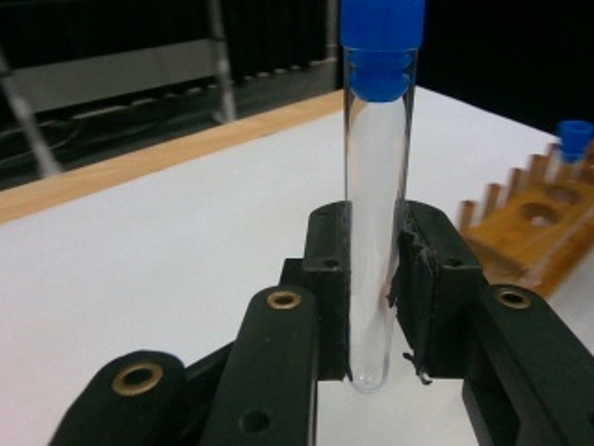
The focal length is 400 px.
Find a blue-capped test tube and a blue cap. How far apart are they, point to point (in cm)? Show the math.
Blue-capped test tube: pixel (381, 23), depth ≈ 6.1 cm
Blue cap: pixel (574, 131), depth ≈ 21.4 cm
Difference across the image ≈ 12.2 cm
Depth difference = 21.4 - 6.1 = 15.3 cm
Total distance = √(difference across the image² + depth difference²) = √(12.2² + 15.3²) = 19.6 cm
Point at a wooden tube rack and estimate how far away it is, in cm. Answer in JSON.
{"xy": [550, 214], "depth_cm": 22.6}
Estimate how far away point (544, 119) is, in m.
0.994
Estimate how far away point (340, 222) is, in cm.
9.2
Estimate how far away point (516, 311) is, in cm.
6.8
